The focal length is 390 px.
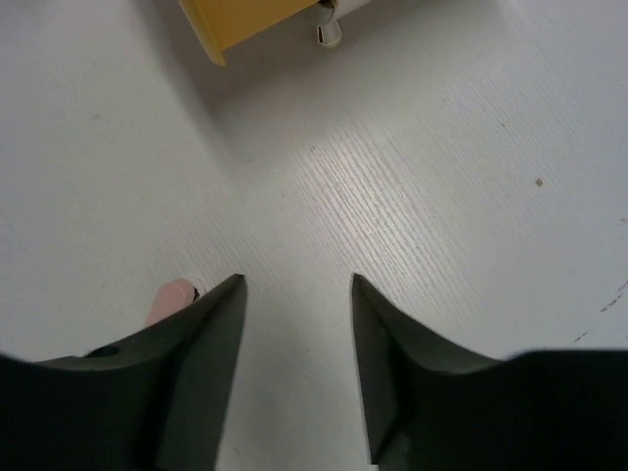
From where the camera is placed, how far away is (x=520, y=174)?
311 millimetres

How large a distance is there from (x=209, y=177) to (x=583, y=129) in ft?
1.019

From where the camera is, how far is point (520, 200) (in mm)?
309

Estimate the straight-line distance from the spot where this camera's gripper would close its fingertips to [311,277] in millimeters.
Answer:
161

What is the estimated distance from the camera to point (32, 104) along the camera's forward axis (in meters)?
0.329

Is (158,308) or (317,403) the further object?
(317,403)

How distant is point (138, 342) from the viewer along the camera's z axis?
8.2 cm

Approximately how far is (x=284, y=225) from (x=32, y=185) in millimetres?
217

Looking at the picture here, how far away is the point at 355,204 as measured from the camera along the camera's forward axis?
0.313 m

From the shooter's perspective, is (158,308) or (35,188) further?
(35,188)

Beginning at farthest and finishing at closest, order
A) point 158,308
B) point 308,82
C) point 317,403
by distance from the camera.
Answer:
point 308,82 → point 317,403 → point 158,308

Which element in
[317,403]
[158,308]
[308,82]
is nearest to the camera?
[158,308]

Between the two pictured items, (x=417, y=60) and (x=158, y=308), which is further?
(x=417, y=60)

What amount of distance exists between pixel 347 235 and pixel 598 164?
21.2cm

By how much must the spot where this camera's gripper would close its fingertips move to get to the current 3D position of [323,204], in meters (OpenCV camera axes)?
(0.014, -0.047, 0.165)

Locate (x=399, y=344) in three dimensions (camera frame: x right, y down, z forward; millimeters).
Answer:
(18, 22, 82)

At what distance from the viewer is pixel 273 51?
1.068 feet

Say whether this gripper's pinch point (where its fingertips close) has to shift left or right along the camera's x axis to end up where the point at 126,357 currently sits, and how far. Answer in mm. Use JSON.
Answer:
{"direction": "left", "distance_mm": 28}

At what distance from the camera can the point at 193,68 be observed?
1.071 feet

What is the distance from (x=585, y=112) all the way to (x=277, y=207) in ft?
0.872

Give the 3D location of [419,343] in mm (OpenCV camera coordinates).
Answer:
(23, 22, 83)

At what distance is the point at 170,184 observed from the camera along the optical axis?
0.319 meters

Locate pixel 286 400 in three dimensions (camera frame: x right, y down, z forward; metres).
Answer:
(-0.022, 0.126, 0.303)

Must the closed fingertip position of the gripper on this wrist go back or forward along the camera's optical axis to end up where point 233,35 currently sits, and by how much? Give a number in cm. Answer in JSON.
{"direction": "forward", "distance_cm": 6.2}

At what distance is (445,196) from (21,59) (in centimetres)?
38.4

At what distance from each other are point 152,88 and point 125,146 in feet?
0.180

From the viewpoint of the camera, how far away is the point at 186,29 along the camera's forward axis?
329 millimetres
